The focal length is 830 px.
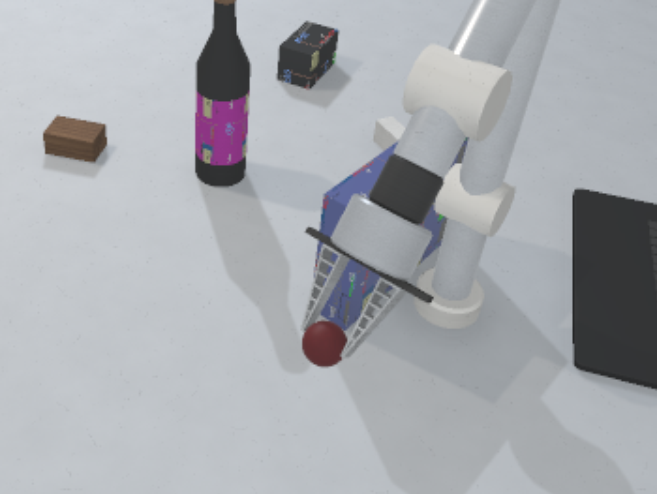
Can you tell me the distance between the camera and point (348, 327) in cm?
104.1

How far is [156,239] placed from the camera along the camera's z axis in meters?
1.124

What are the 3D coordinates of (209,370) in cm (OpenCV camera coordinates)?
(-13.9, 14.3, 96.8)

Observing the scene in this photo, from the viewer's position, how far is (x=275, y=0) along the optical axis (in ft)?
5.596

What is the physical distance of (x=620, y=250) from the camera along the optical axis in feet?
3.907

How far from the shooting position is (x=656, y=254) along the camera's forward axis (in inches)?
46.97

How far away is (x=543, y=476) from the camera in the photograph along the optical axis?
3.016ft

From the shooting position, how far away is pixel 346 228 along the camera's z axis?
700 mm

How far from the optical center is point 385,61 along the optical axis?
155.5 cm

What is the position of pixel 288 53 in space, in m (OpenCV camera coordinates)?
(-0.070, -0.336, 1.425)

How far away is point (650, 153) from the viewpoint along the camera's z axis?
1405 mm

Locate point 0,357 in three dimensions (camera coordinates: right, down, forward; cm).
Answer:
(-38.1, 13.0, 94.6)
